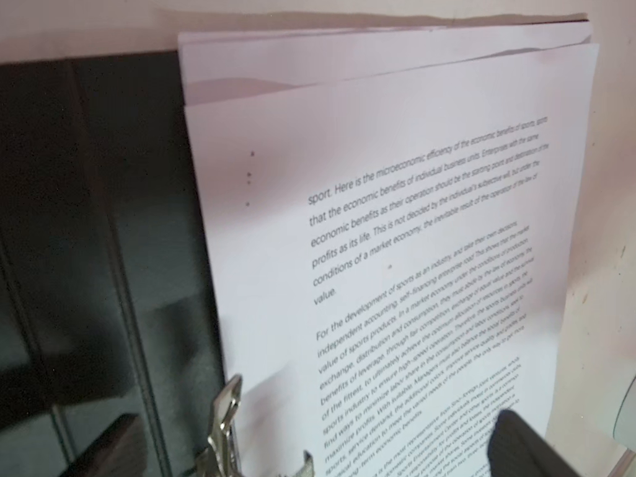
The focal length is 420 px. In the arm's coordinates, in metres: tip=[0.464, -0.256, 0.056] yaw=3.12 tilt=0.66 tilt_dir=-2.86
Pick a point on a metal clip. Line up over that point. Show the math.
Metal clip: pixel (217, 463)
Going straight down, the gripper lands at: (232, 361)
Error right in the picture ≈ -0.007 m
Error up in the picture ≈ -0.031 m
Picture right, in the arm's axes = (cos(yaw), sin(yaw)) = (cos(3.12), sin(3.12)) = (-1.000, 0.022)
Picture up, in the arm's axes = (-sin(yaw), cos(yaw)) = (-0.022, -1.000)
Move = error right · picture right + error up · picture up = -0.007 · (-1.000, 0.022) + (-0.031) · (-0.022, -1.000) = (0.008, 0.031) m
New position = tip + move = (0.464, -0.256) + (0.008, 0.031) = (0.472, -0.225) m
Distance to move = √(0.008² + 0.031²) = 0.032 m
Lined up to begin with (within 0.02 m)? 0.032 ≥ 0.02, so no
